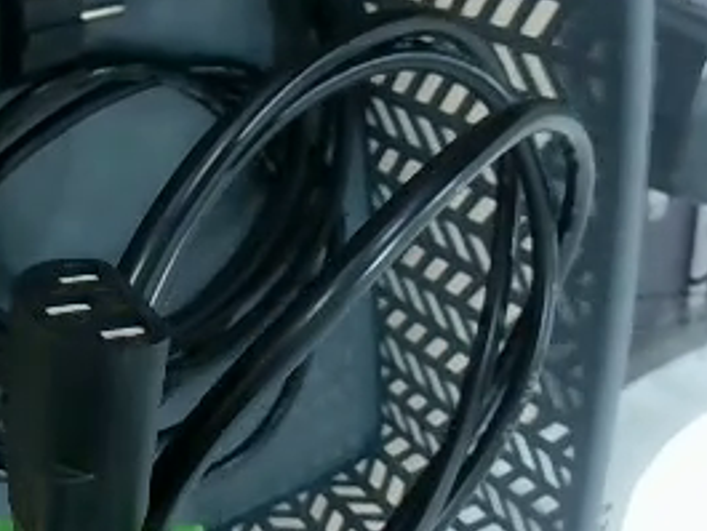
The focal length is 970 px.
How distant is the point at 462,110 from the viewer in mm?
304

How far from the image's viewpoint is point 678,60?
129.4cm

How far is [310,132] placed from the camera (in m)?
0.322

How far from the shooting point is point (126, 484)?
0.118 m

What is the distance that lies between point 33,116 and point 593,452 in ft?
0.670

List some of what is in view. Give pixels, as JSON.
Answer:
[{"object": "power cord", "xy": [324, 297]}]

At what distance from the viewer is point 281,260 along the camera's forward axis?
1.080ft

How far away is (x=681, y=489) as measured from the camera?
0.671 meters

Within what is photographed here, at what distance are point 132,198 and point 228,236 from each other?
0.040m

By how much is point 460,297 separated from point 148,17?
14.5 cm

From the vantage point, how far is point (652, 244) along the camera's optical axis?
200.2 centimetres

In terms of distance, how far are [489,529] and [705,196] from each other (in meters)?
1.131

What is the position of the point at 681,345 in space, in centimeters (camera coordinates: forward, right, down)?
(222.3, 78.6, 17.9)

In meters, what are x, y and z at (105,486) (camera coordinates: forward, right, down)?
(0.116, -0.031, 0.028)

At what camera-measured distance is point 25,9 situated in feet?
0.756
